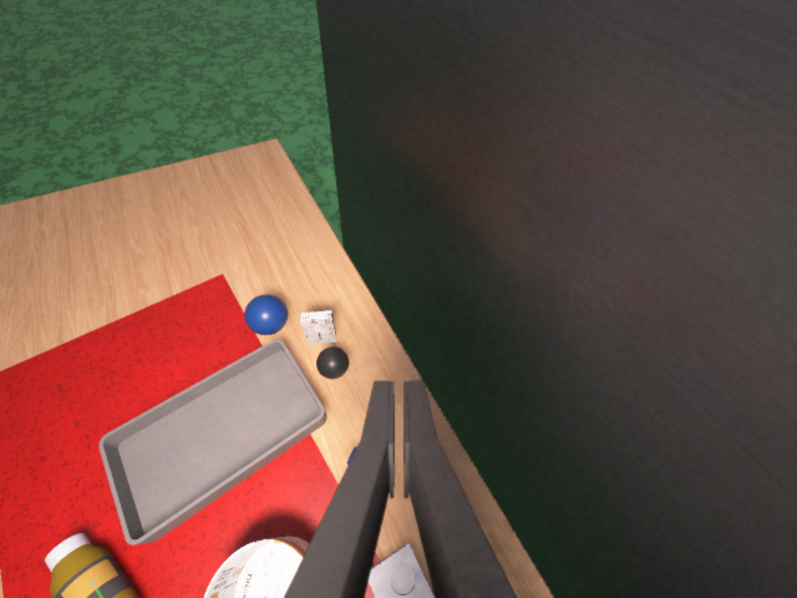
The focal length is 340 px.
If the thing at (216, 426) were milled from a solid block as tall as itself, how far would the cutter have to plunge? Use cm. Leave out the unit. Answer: 2.6
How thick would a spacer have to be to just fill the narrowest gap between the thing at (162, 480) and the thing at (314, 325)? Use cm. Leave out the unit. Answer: 2.8
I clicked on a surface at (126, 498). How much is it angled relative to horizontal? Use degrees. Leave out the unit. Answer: 89
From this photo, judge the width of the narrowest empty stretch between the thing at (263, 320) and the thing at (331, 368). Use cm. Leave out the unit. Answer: 6.7
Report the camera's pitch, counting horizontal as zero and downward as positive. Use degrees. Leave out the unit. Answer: 57
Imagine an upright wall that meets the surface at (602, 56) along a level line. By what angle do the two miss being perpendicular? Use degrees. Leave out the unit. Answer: 90
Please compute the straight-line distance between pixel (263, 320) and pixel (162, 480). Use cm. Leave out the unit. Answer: 20.5
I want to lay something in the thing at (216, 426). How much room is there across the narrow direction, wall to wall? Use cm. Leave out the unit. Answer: 11.6
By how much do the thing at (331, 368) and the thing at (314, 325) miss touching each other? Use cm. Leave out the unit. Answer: 1.8
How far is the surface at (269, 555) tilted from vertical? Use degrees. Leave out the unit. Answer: 90
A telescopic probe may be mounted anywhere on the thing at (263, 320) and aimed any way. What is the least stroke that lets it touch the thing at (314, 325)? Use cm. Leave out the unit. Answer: 3.1
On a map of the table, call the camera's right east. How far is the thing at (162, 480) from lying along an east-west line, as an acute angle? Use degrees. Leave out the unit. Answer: 37
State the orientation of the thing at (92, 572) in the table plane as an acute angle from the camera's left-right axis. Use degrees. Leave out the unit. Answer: 39
